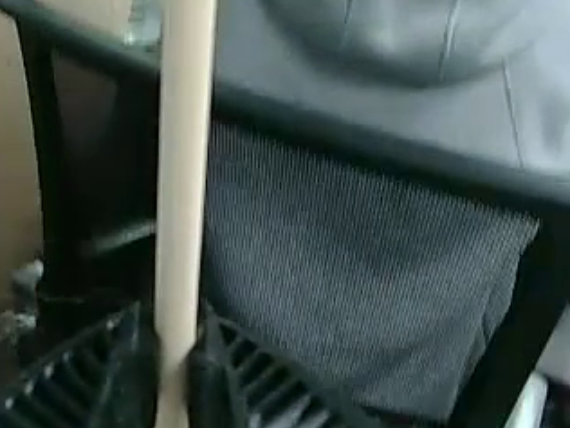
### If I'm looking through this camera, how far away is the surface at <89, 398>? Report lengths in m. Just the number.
0.107

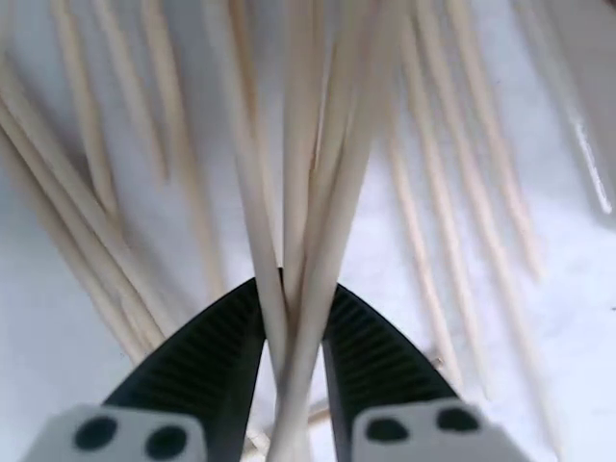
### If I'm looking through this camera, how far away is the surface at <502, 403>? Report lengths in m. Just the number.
0.181

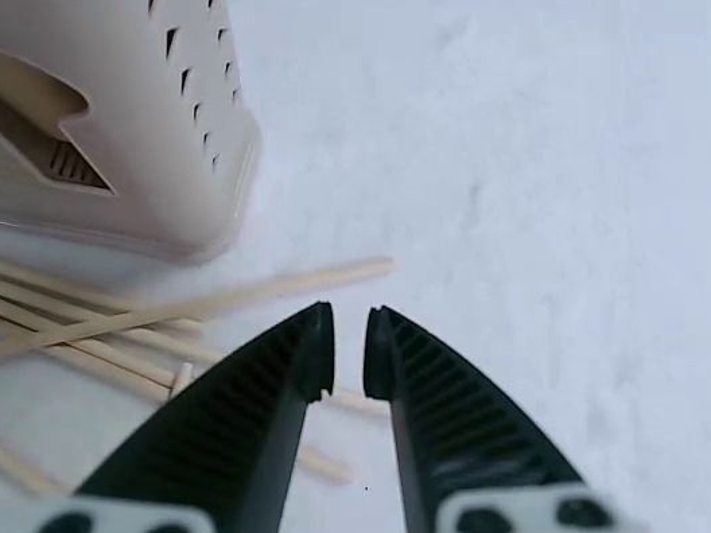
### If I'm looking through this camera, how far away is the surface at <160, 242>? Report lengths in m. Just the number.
0.235

